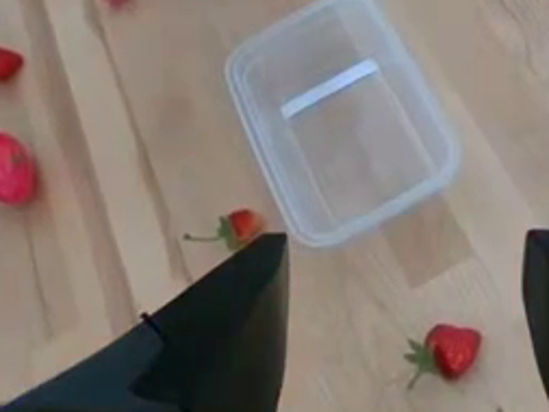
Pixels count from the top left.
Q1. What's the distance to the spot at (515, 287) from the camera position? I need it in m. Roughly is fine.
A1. Approx. 0.44 meters

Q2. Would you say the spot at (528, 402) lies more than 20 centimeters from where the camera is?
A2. Yes

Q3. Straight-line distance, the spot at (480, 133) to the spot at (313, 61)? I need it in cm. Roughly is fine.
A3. Approx. 14 centimeters

